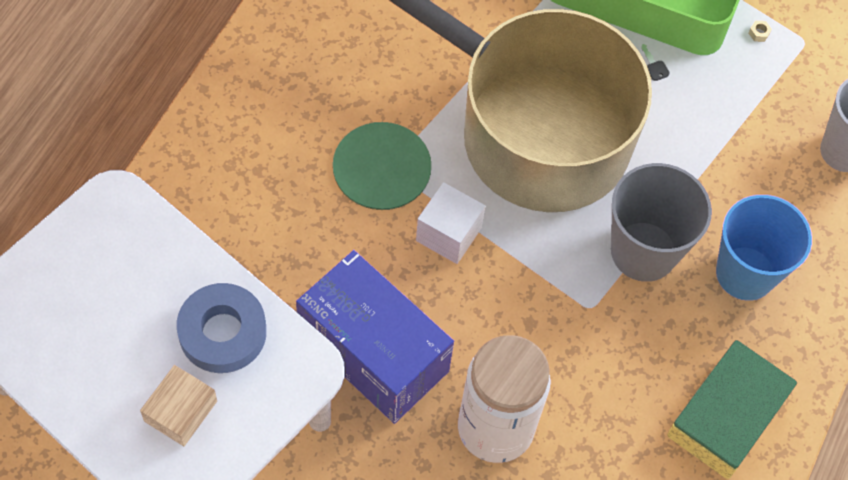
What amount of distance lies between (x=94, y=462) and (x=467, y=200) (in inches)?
16.66

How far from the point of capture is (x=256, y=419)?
1.17 m

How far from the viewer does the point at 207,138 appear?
1438mm

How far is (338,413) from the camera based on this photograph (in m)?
1.32

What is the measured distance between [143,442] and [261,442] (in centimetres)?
9.1

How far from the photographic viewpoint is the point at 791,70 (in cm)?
150.3

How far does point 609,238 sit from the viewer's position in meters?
1.41

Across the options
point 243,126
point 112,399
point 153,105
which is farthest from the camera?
point 153,105

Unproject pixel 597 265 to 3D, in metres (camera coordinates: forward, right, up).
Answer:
(1.396, 0.163, -0.024)

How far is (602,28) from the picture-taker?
1409 millimetres

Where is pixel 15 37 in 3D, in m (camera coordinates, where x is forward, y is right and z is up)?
(1.345, -0.369, 0.183)

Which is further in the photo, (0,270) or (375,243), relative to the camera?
(375,243)

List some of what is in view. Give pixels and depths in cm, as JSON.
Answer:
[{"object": "jar", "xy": [503, 398], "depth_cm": 118.5}, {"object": "key", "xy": [655, 66], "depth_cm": 149.4}]

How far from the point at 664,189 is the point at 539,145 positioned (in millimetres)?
142

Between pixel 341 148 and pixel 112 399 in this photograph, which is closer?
pixel 112 399

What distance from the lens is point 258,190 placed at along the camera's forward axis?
1.42 metres

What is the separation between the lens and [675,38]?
1.50m

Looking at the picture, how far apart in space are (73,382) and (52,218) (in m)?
0.15
